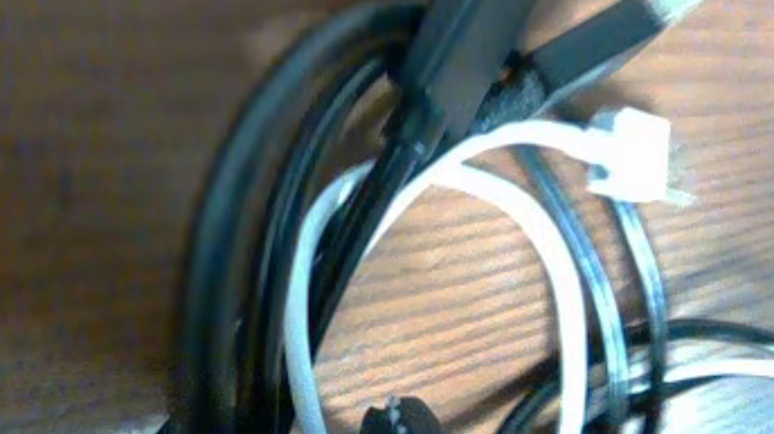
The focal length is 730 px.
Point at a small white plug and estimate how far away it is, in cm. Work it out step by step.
Position in the image: (626, 133)
Edge pixels: (640, 111), (640, 201)
Size in pixels = 201 - 111 = 90 px
Real size ≈ 1.8 cm
Depth = focal length × real size / size in pixels = 730 × 1.8 / 90 = 14.6 cm
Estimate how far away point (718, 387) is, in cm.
18.9
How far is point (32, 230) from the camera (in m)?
0.087
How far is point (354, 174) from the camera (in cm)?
10.6
